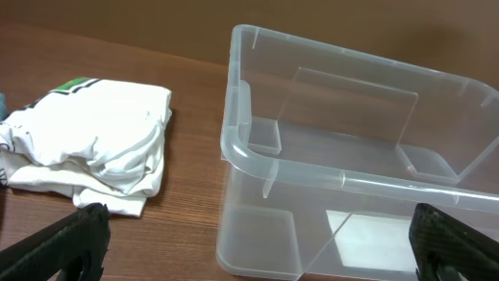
> Left or right: which way must the jaws travel to line up with the container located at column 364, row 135?
right
> Horizontal alignment with the white garment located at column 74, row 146 requires moving which way, left or right?
left
> Need depth of the white garment from the camera. I need it in millimetres.
276 mm
> Still short of the container after the jaws advance 200 mm straight ahead?
yes
